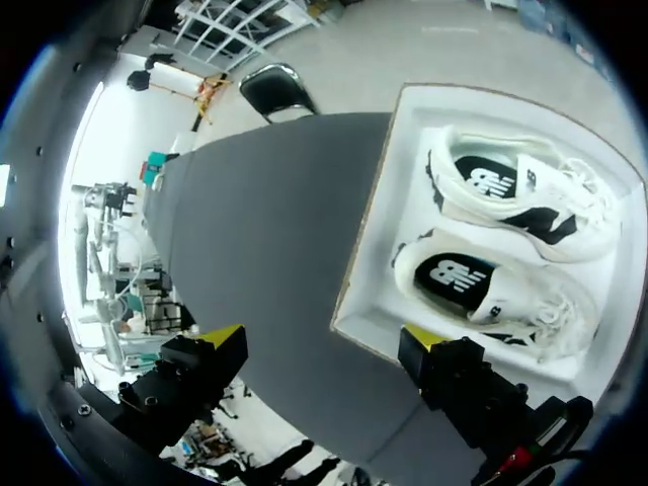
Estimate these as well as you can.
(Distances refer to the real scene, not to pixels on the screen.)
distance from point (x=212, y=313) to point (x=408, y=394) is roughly 0.598 meters
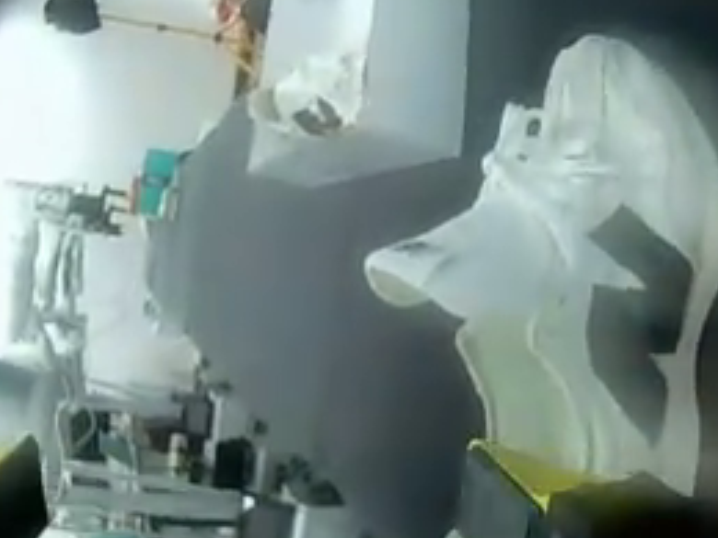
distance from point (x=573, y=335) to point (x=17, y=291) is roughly 1.633 meters
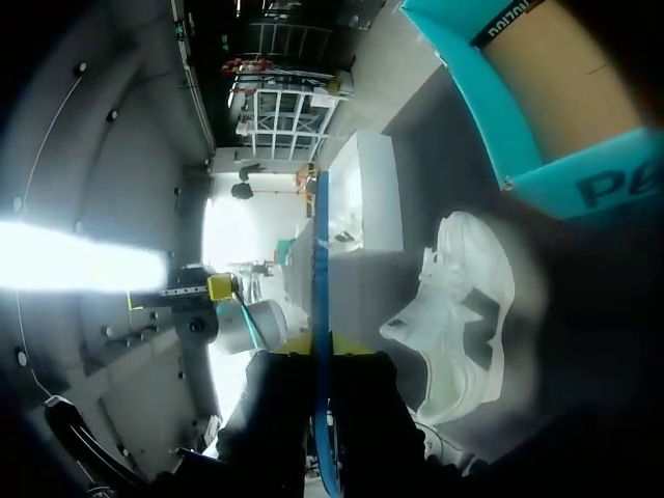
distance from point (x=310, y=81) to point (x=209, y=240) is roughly 3.753 meters
